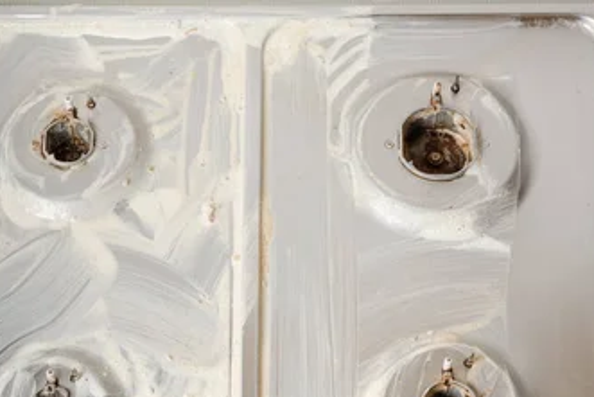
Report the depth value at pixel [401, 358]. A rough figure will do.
The camera is separated from pixel [401, 358] by 106 centimeters.

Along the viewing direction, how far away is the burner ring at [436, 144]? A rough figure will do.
The burner ring at [436, 144] has a depth from the camera of 113 centimeters.

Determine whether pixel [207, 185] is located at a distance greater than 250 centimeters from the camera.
no

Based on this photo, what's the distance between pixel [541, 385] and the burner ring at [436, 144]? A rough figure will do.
Going straight from pixel [541, 385] to the burner ring at [436, 144] covers 21 centimeters.

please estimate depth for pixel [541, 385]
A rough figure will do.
The depth of pixel [541, 385] is 106 centimeters.

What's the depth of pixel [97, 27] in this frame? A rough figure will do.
Pixel [97, 27] is at a depth of 117 centimeters.

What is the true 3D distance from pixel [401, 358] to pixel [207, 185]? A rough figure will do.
Straight-line distance, pixel [401, 358] to pixel [207, 185]: 20 centimeters.

